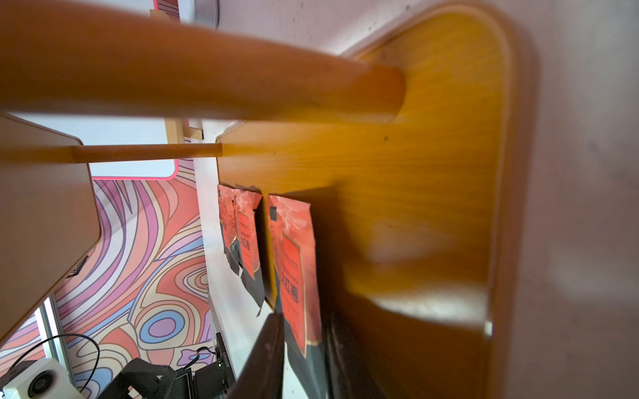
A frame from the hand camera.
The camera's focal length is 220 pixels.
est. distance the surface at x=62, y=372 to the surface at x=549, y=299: 0.412m
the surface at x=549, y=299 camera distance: 0.046m
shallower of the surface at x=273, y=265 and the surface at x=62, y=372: The surface at x=273, y=265
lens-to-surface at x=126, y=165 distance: 0.424m
